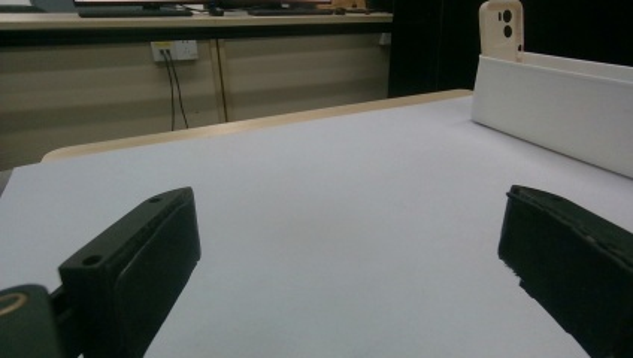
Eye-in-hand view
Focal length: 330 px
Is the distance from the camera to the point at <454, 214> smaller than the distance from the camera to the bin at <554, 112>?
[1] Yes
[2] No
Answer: 1
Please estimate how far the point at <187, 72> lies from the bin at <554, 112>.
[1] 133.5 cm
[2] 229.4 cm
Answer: 1
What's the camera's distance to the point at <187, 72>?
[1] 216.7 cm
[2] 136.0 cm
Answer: 2
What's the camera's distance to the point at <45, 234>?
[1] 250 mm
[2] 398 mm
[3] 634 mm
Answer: 1
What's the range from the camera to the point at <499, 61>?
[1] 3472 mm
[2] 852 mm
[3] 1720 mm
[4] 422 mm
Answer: 4
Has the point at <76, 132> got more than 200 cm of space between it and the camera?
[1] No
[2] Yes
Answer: 1
